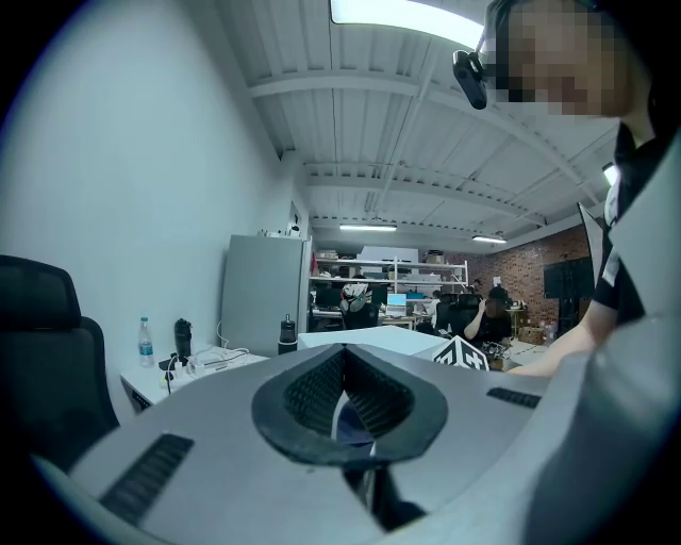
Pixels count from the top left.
> quick check: point (304, 124) or point (401, 203) closer to cam? Format: JSON
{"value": "point (304, 124)"}
> Report the depth difference of point (415, 240) with respect to point (225, 233). (in metres) Format: JSON
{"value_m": 3.04}
> how much further back is point (429, 205) compared to point (374, 311)
(in metres) Format: JSON
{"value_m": 1.19}
> Checking: how far is point (296, 201) from my camera right now in metres? Format: JSON
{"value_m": 1.92}
> How far does point (415, 240) sit from point (225, 233) in metres? Format: JSON
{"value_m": 4.17}
> Tell me how far it is between point (296, 201) and point (304, 124). (in metres) Format: JSON
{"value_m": 0.94}
> how far is point (374, 311) from point (429, 205) in real life
(in metres) Format: JSON
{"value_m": 2.56}
